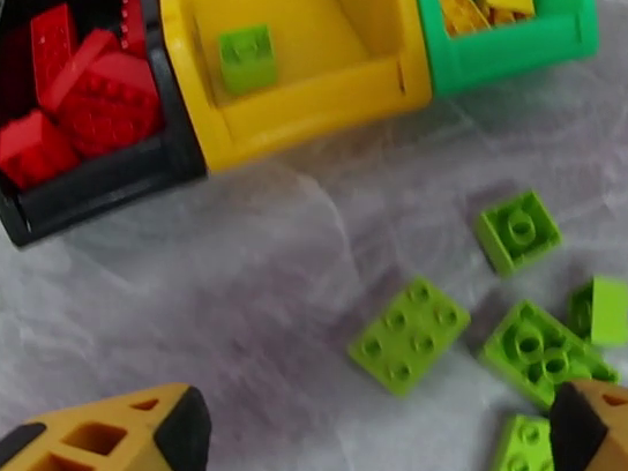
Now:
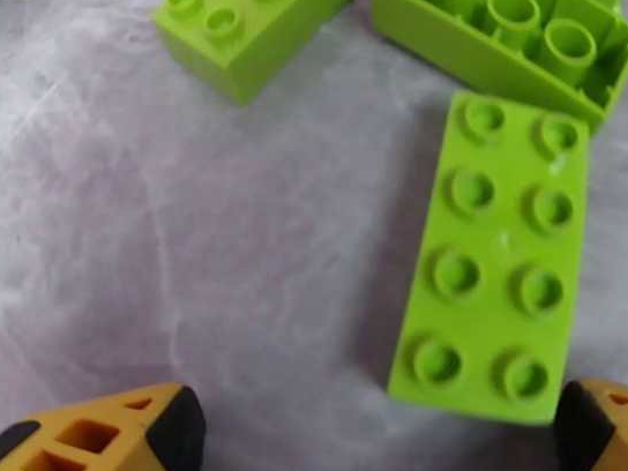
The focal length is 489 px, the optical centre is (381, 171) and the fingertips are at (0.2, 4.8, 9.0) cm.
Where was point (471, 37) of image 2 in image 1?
[528, 389]
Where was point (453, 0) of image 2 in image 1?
[523, 360]
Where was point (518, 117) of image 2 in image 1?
[546, 431]
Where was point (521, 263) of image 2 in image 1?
out of view
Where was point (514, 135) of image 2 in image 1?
[542, 439]
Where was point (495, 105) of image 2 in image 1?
[536, 426]
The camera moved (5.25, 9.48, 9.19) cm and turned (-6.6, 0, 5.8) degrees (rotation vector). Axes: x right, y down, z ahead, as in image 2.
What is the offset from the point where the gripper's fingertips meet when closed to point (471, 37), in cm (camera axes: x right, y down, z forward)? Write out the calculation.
Match in image 1: (528, 389)
Lens distortion: too large to triangulate
Estimated depth ≈ 10.5 cm
Right of the camera = (x − centre x) × depth ÷ focal length = (471 − 381) × 10.5 ÷ 489 = 1.9 cm
Down from the camera = (y − centre y) × depth ÷ focal length = (37 − 171) × 10.5 ÷ 489 = -2.9 cm
From the fingertips = (right, down, depth) − fingertips = (1.9, -2.9, 10.5) − (0.2, 4.8, 9.0) = (1.7, -7.7, 1.5) cm
Between the fingers? no
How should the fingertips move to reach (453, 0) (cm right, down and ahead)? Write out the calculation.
Match in image 1: (523, 360)
Lens distortion: too large to triangulate
Estimated depth ≈ 11.1 cm
Right of the camera ≈ 1.7 cm
Down from the camera ≈ -4.1 cm
From the fingertips = (right, down, depth) − fingertips = (1.7, -4.1, 11.1) − (0.2, 4.8, 9.0) = (1.5, -8.9, 2.1) cm
Between the fingers? no
